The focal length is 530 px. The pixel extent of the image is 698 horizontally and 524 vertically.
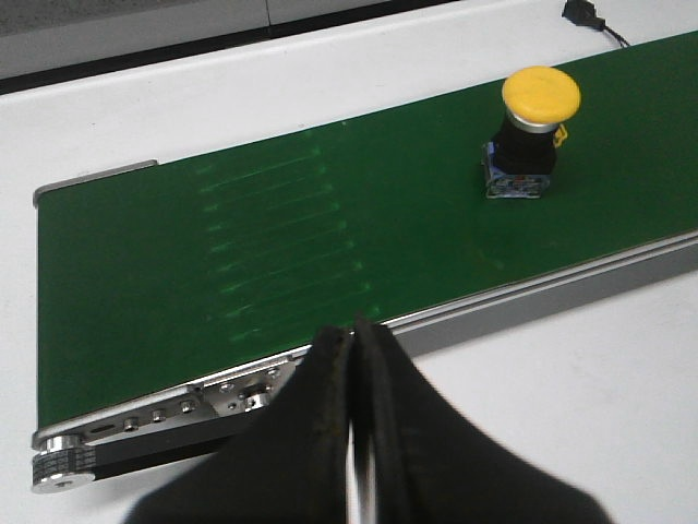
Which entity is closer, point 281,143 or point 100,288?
point 100,288

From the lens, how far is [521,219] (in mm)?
318

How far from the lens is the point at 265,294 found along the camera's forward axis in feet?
0.98

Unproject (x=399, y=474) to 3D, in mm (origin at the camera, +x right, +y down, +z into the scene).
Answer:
(6, 30, 67)

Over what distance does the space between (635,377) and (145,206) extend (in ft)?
1.06

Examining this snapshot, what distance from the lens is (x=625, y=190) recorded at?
327 mm

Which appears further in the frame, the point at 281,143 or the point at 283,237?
the point at 281,143

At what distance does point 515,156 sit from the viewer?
0.29 meters

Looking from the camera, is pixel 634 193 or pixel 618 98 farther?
pixel 618 98

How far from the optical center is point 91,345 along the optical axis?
11.21 inches

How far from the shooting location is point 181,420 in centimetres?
28.2

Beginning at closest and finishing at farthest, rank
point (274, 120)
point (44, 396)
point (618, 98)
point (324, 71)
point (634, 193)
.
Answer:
point (44, 396) < point (634, 193) < point (618, 98) < point (274, 120) < point (324, 71)

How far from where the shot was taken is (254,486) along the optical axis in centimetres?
6.1

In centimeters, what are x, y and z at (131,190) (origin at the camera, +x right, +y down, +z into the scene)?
(-13.7, -3.0, 33.8)

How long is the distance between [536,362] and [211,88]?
353mm

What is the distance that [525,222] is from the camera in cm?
31.7

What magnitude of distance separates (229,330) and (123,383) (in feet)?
0.19

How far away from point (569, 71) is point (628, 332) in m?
0.18

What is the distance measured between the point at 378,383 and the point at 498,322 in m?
0.28

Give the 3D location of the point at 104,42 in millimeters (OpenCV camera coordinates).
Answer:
(-219, -174, 481)

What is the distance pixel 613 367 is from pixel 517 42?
313 mm

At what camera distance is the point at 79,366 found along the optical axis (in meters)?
0.28

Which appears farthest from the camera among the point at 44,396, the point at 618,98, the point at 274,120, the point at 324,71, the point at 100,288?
the point at 324,71
